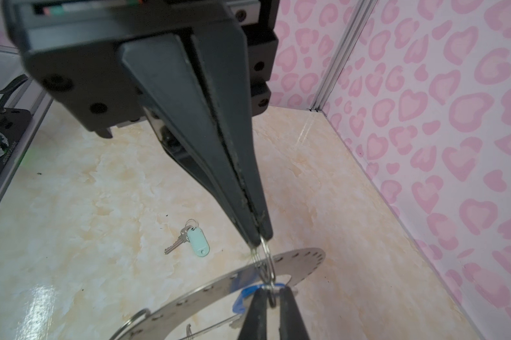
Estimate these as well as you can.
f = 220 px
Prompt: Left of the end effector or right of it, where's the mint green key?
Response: left

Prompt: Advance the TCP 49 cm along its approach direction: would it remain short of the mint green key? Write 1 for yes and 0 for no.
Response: 0

